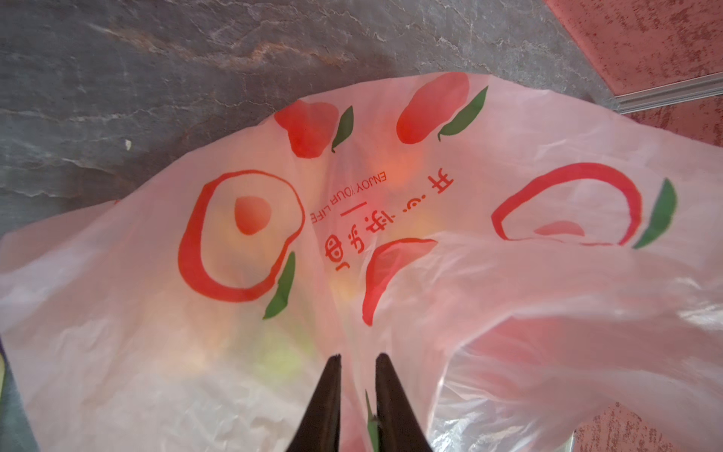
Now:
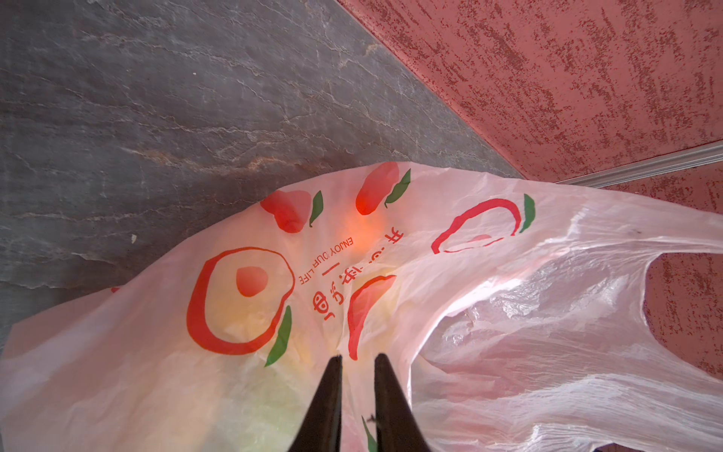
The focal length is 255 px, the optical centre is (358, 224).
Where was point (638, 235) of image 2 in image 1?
out of view
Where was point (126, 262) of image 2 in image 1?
[125, 171]
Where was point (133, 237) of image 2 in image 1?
[128, 143]
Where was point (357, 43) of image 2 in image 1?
out of view
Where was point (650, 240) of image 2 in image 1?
out of view
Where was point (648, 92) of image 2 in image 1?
out of view
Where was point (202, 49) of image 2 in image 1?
out of view
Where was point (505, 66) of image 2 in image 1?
out of view
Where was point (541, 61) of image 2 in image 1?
out of view
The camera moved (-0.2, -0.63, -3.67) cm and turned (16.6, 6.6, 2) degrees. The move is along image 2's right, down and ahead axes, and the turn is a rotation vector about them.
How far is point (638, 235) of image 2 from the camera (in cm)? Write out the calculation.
In image 1: out of view, so can't triangulate
Estimated depth ≈ 13.1 cm
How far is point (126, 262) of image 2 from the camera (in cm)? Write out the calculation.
In image 1: (125, 171)
Lens distortion: small
Without the rotation = (125, 171) rotated by (-16.6, -6.6, -2) degrees = (68, 253)
Parallax in x = 68 - 126 = -58 px
Pixels from centre = 68 - 358 = -290 px
Depth = (focal length * move right - pixels from centre * move ahead) / parallax = (255 * (-0.2) - (-290) * (-3.67)) / (-58) = (-51 - 1064.3) / (-58) = -1115.3 / (-58) = 19.2 cm
